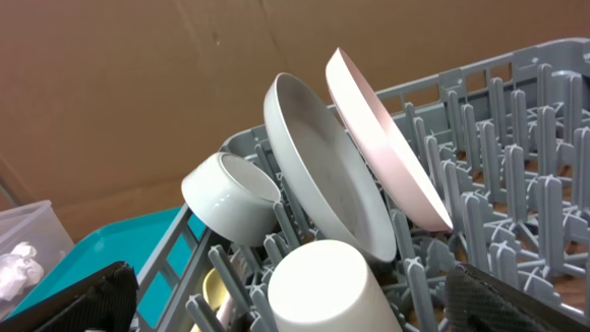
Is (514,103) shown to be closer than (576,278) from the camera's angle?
No

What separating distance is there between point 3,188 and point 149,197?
1.815 ft

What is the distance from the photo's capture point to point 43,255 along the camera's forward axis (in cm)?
52.9

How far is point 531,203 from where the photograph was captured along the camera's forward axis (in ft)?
1.03

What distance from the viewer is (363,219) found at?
0.32 m

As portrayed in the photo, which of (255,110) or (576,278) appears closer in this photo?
(576,278)

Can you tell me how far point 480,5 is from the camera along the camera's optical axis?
1.590 feet

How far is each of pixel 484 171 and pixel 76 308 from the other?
1.196 feet

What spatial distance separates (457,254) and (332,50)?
38.1cm

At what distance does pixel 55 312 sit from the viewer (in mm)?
64

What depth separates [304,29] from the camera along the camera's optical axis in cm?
54.2

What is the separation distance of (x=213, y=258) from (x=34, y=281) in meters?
0.42

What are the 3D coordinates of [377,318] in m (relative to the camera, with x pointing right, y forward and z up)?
(0.041, 0.164, -0.075)

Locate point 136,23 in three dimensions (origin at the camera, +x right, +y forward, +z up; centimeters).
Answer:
(-28.7, 58.5, 25.8)

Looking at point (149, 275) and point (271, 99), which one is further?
point (149, 275)

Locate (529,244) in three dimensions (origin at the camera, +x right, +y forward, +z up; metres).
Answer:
(0.201, 0.286, -0.068)

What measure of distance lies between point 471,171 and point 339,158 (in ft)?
0.55

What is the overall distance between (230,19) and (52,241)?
48.1 cm

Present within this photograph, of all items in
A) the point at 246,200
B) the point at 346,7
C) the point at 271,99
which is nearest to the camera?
the point at 271,99

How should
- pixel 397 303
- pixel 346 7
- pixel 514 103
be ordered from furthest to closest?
pixel 346 7
pixel 514 103
pixel 397 303

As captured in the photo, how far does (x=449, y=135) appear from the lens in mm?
470

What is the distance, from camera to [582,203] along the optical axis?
28.7 cm

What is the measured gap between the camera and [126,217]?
25.40 inches
